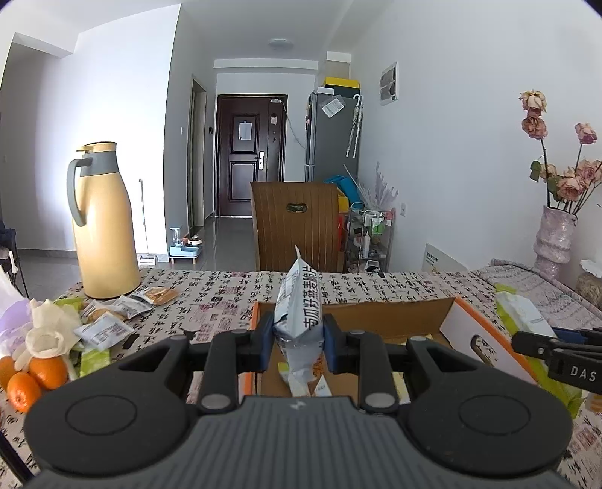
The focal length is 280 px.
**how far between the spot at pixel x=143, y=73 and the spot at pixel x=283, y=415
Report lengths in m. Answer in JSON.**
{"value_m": 2.993}

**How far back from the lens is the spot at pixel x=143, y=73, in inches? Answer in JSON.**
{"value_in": 78.2}

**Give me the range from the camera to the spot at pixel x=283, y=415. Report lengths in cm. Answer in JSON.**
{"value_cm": 5.4}

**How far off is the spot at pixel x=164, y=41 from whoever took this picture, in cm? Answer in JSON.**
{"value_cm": 191.2}

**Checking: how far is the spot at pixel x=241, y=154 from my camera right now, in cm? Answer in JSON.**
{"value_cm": 443.9}

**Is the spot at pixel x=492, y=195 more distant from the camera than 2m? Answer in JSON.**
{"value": false}

